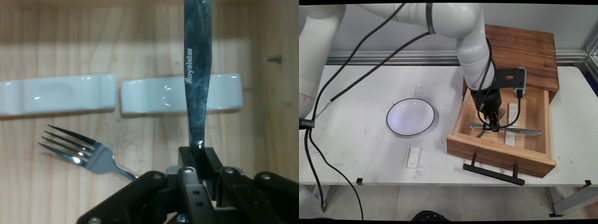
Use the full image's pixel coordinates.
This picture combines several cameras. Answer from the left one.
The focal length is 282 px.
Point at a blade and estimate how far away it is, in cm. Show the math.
Position in the image: (196, 70)
Opposite edges: (184, 80), (209, 80)
Apparent size = 209 - 184 = 25 px
Actual size: about 1.5 cm
Distance from the camera = focal length * actual size / apparent size = 282 * 1.5 / 25 = 16.9 cm
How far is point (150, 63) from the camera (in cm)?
28.4
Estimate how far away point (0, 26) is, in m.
0.292
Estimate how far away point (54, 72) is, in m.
0.286
